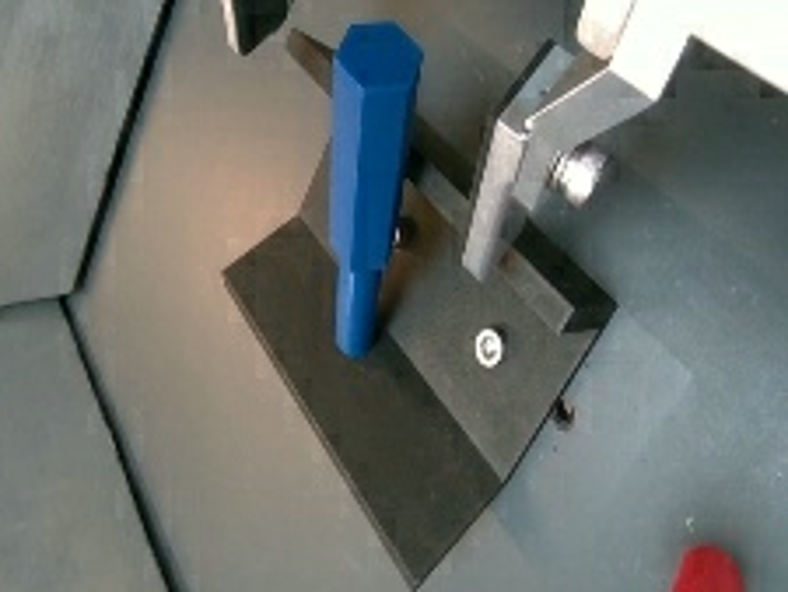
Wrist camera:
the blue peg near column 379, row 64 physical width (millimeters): 21
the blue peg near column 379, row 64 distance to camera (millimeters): 134
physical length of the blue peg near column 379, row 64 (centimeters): 9.4
